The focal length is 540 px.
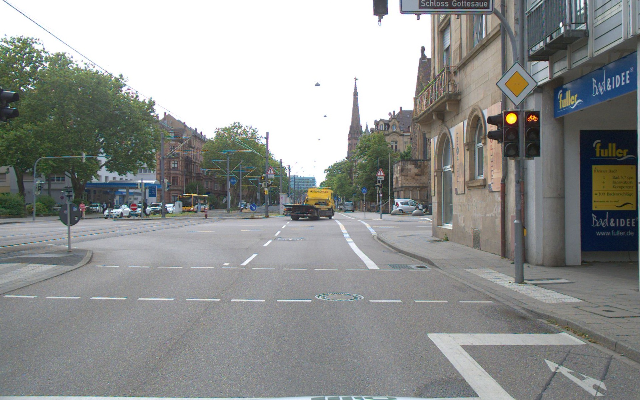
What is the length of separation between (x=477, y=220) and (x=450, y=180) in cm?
522

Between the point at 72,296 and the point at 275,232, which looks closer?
the point at 72,296

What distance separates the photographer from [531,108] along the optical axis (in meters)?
12.6

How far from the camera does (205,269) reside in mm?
11680

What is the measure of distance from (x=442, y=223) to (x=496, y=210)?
674 centimetres

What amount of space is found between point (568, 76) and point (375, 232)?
15.9 meters

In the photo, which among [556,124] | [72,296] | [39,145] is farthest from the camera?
[39,145]

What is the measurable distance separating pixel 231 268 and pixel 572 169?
26.2ft

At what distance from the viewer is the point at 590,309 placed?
7.24m

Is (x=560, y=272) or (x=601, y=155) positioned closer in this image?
(x=560, y=272)

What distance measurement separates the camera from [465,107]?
17.1m

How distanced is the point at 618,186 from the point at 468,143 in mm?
5111

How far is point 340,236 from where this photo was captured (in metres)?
24.0

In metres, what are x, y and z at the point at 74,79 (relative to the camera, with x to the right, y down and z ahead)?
(-30.23, -13.46, 64.79)

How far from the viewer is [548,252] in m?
12.2

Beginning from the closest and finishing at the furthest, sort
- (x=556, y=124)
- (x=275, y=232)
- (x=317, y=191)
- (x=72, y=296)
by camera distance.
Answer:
1. (x=72, y=296)
2. (x=556, y=124)
3. (x=275, y=232)
4. (x=317, y=191)

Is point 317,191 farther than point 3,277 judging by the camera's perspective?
Yes

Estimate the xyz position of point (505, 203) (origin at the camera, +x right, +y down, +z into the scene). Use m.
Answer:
(4.53, 0.17, 13.54)

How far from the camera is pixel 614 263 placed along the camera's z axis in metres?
12.1

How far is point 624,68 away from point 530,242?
4.54 meters

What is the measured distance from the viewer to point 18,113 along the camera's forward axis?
930cm

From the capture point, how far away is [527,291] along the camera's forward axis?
29.5 ft

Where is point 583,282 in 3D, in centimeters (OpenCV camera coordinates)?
(467, 148, 972)
